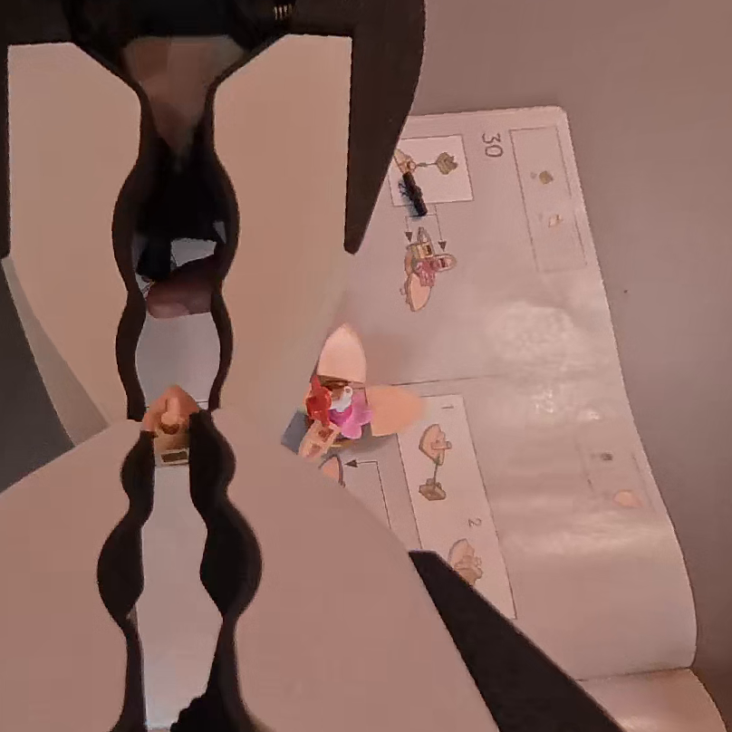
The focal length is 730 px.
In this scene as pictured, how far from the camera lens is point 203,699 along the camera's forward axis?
197 mm

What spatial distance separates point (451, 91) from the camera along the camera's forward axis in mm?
299

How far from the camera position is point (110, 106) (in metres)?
0.143

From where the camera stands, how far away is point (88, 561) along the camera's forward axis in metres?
0.083

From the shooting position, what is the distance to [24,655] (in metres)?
0.068

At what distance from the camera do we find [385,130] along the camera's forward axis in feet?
0.503
